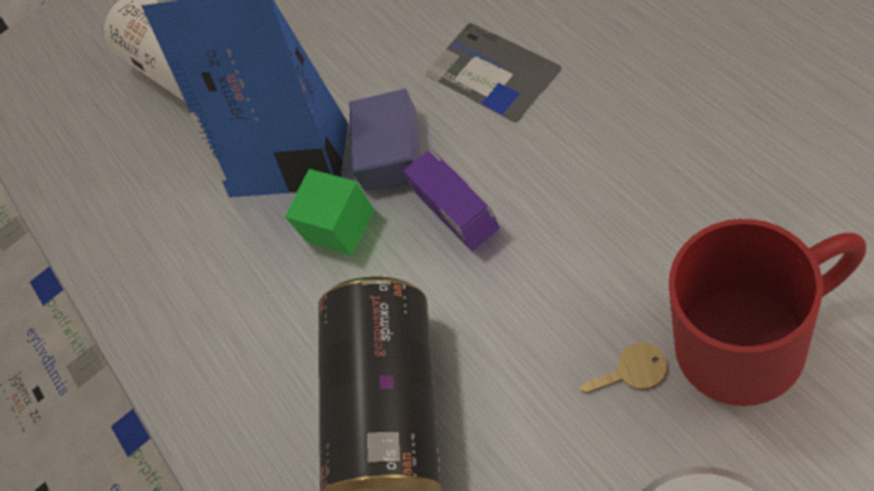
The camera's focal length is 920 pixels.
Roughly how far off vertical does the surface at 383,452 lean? 69 deg
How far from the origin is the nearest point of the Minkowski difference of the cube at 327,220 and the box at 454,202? 30 millimetres
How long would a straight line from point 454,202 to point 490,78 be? 121 millimetres
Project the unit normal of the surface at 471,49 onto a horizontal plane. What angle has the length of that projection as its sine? 0 deg
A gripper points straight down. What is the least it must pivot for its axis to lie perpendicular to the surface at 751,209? 0 deg
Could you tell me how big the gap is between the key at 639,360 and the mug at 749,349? 6 millimetres
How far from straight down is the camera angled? 31 deg
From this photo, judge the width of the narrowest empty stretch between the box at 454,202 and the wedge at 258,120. 57 millimetres
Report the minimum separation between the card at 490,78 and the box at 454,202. 56 millimetres
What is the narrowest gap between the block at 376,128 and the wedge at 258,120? 10 millimetres
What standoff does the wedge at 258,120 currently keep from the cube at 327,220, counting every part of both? 5 millimetres
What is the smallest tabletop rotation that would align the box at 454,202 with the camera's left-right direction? 52 deg
